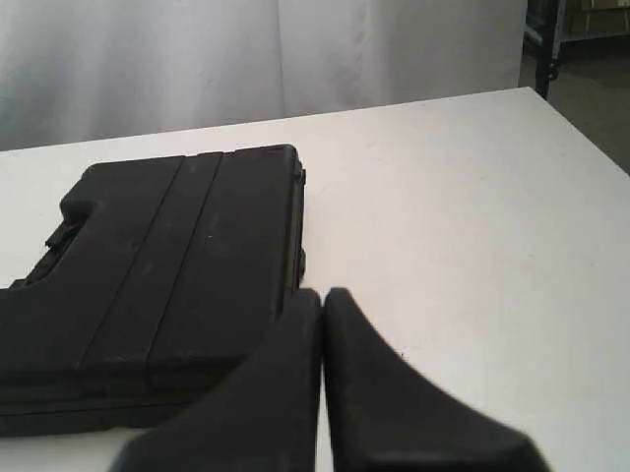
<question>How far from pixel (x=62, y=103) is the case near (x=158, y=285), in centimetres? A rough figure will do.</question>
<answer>60 centimetres</answer>
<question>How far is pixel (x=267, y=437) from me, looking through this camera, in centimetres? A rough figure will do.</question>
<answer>6 centimetres</answer>
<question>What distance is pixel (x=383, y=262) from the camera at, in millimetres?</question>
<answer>400 millimetres</answer>
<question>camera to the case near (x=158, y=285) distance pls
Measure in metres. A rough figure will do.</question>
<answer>0.32 metres</answer>
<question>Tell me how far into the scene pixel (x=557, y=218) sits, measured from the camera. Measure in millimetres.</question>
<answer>421 millimetres</answer>
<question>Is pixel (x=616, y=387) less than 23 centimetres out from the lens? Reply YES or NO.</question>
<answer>NO</answer>
